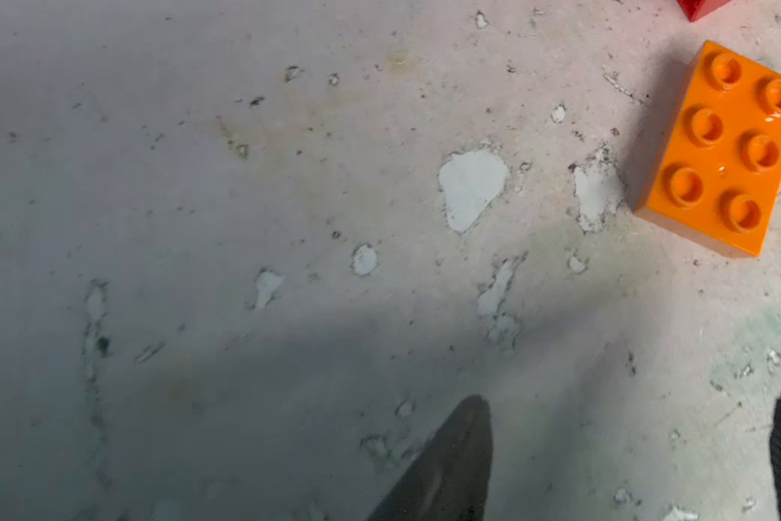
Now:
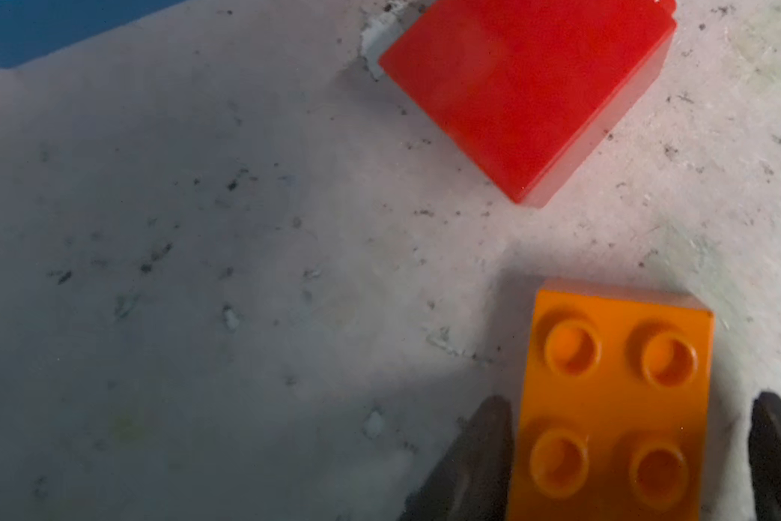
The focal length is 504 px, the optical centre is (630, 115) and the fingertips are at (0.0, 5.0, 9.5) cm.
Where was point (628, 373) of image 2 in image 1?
[755, 95]
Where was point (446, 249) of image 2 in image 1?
[626, 26]
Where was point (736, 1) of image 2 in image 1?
out of view
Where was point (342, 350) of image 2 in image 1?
[548, 63]
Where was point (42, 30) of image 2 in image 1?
out of view
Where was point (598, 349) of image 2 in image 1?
[743, 73]
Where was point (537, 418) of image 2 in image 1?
[697, 104]
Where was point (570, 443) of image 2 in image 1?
[718, 119]
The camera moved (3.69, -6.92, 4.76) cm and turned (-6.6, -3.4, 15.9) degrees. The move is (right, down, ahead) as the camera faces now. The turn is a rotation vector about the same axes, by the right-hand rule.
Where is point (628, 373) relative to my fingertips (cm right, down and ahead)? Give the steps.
Match in image 1: (755, 95)
Lens distortion: small
Without the rotation = (755, 95) rotated by (6.6, 3.4, -15.9) degrees = (770, -3)
Disparity in y = -3 − 373 = -376 px
Pixels from centre = -3 − 115 = -118 px
Depth = (focal length × move down − pixels from centre × move ahead) / disparity = (504 × (-6.92) − (-118) × 4.76) / (-376) = (-3487.68 − (-561.68)) / (-376) = -2926 / (-376) = 7.8 cm
Right of the camera ≈ 0.0 cm
Down from the camera ≈ 3.7 cm
Offset = (right, down, depth) − fingertips = (0.0, 3.7, 7.8) − (0.0, 5.0, 9.5) = (0.0, -1.3, -1.7) cm
Is that point where the fingertips would close? no
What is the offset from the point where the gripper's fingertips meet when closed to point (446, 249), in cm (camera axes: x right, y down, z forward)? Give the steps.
Match in image 1: (626, 26)
Lens distortion: small
Without the rotation = (626, 26) rotated by (6.6, 3.4, -15.9) degrees = (623, -34)
Disparity in y = -34 − 249 = -283 px
Pixels from centre = -34 − 115 = -149 px
Depth = (focal length × move down − pixels from centre × move ahead) / disparity = (504 × (-6.92) − (-149) × 4.76) / (-283) = (-3487.68 − (-709.24)) / (-283) = -2778.44 / (-283) = 9.8 cm
Right of the camera ≈ -3.6 cm
Down from the camera ≈ 2.4 cm
Offset = (right, down, depth) − fingertips = (-3.6, 2.4, 9.8) − (0.0, 5.0, 9.5) = (-3.6, -2.6, 0.3) cm
Is that point where the fingertips would close? no
